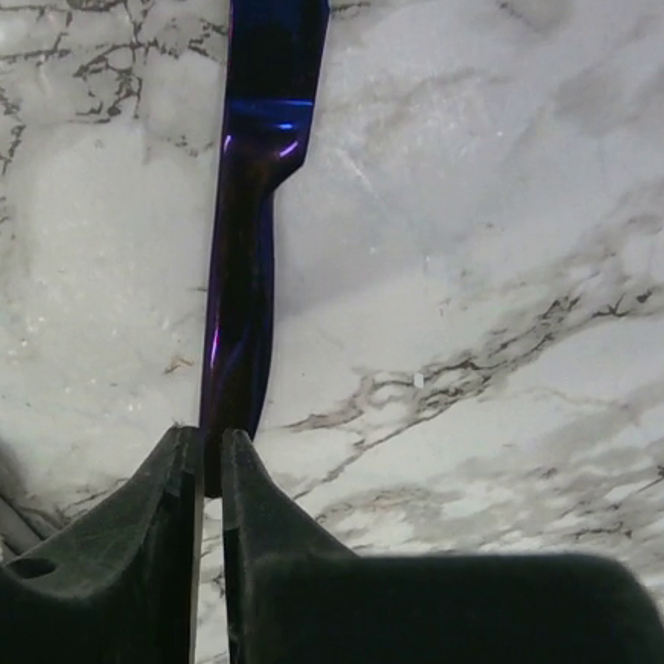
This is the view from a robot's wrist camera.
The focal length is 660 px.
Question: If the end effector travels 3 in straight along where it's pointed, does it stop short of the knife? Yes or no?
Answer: No

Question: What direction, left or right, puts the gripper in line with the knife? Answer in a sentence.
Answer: For alignment with the knife, the direction of travel is right.

